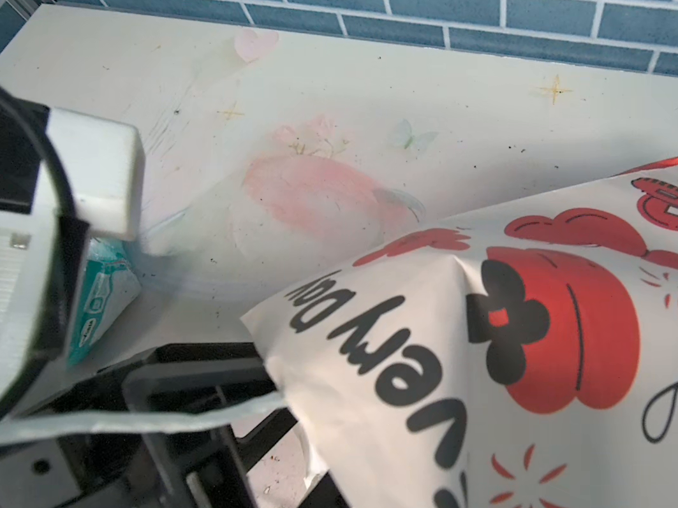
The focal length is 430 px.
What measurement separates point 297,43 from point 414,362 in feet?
1.61

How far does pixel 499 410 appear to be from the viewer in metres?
0.11

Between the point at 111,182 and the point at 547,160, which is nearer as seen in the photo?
the point at 111,182

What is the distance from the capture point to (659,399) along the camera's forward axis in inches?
4.42

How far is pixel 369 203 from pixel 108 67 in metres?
0.35

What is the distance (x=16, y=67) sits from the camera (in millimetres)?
620

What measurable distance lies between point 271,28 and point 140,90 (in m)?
0.16

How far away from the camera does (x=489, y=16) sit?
0.43 meters

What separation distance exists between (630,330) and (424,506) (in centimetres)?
9.0

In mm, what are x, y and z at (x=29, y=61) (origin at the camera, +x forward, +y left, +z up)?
(621, 329, 198)

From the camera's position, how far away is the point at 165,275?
423mm

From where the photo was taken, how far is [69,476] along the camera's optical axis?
112mm

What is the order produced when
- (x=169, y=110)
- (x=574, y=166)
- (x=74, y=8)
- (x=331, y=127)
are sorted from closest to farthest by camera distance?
(x=574, y=166) < (x=331, y=127) < (x=169, y=110) < (x=74, y=8)

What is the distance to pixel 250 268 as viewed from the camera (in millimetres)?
402

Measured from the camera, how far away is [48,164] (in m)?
0.14

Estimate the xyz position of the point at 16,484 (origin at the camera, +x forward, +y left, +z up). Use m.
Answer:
(0.111, 0.066, -0.047)

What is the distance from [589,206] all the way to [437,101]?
0.28m

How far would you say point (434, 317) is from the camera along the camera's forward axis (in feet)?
0.32

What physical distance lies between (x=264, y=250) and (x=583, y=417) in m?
0.33

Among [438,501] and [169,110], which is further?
[169,110]

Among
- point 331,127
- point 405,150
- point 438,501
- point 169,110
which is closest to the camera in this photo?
point 438,501

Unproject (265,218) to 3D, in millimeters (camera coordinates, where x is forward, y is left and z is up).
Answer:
(422, 58, 27)

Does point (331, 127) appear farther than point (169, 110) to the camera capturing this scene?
No
